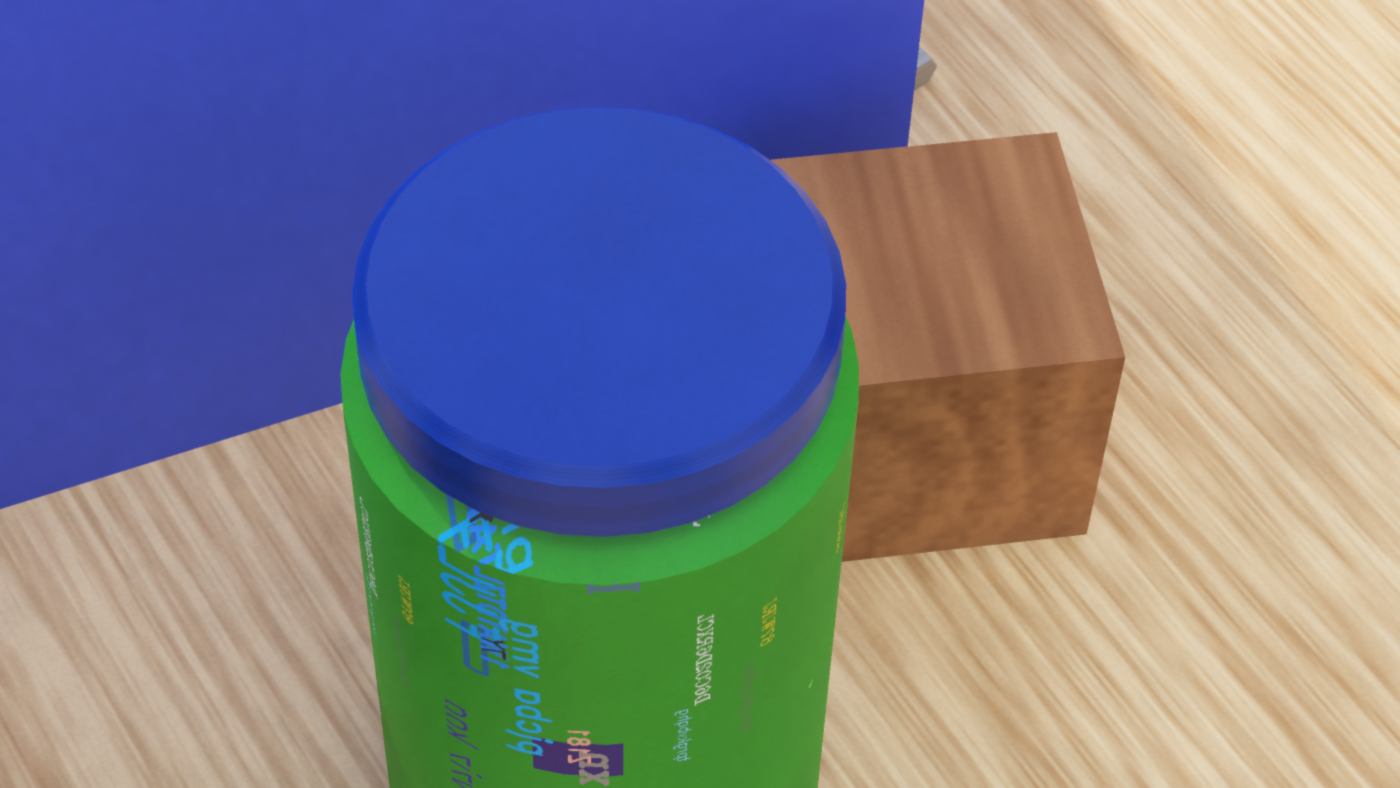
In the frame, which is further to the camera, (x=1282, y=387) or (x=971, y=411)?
(x=1282, y=387)

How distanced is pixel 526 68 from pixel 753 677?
0.14 metres

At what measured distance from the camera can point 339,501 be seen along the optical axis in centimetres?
55.5

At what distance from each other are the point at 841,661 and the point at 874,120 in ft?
0.35

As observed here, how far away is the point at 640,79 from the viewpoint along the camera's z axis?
0.53 meters

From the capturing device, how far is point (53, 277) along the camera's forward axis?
0.51 meters

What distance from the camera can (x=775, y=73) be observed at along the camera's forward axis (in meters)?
0.55

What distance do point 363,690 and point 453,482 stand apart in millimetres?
152

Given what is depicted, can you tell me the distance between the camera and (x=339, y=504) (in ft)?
1.82

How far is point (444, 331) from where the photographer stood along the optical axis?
1.278 ft

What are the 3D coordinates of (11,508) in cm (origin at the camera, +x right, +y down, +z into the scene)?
(-13.0, 2.2, 55.3)

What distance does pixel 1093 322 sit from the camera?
51.6 cm

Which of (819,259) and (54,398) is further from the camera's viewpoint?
(54,398)

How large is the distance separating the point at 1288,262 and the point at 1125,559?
0.08m

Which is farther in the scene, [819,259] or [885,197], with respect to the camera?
[885,197]

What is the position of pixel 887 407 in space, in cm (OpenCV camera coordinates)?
(3.3, 0.2, 51.3)

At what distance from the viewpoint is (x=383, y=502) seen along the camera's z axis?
40.0cm
